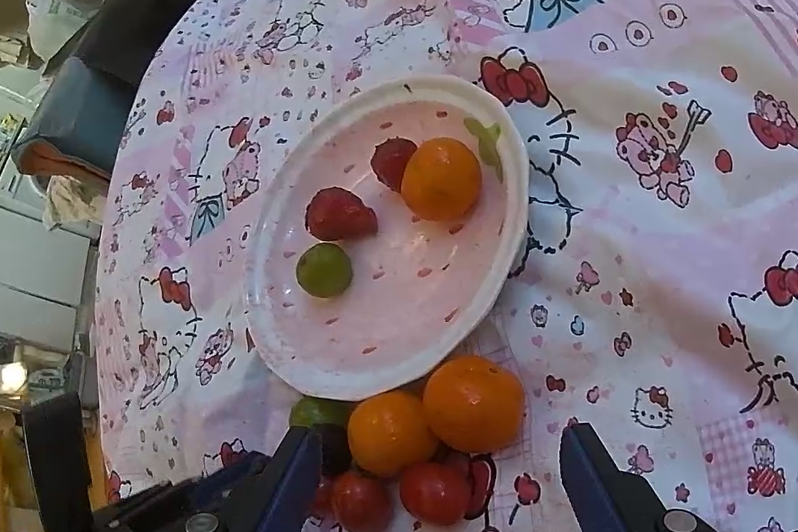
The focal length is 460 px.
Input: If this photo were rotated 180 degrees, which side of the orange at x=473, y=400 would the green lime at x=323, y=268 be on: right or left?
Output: Right
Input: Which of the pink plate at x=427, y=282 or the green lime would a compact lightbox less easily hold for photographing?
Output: The pink plate
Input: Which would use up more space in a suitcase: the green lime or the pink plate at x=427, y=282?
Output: The pink plate
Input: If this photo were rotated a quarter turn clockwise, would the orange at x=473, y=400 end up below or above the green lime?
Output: Below
